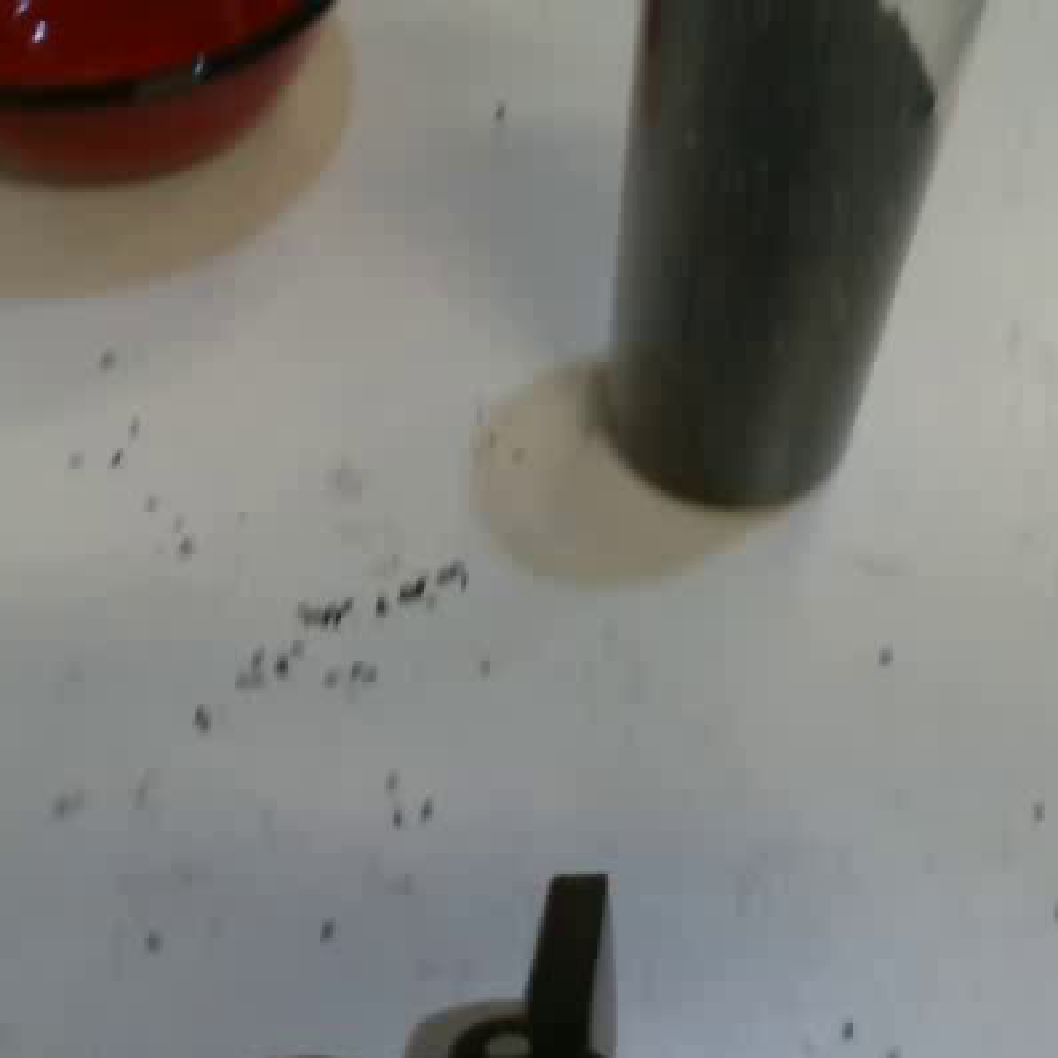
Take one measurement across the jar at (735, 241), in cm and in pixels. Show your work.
Real size: about 6.1 cm
Edges: (619, 228), (902, 261)
Size in the image = sqrt((902 - 619)^2 + (261 - 228)^2) = 285 px
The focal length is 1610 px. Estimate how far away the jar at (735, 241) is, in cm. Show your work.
Distance from the camera = focal length * real size / size in the image = 1610 * 6.1 / 285 = 34.5 cm
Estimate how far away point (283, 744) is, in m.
0.362
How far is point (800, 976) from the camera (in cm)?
34.5
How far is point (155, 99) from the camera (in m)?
0.374
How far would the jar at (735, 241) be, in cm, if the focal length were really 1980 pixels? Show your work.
Distance from the camera = focal length * real size / size in the image = 1980 * 6.1 / 285 = 42.4 cm
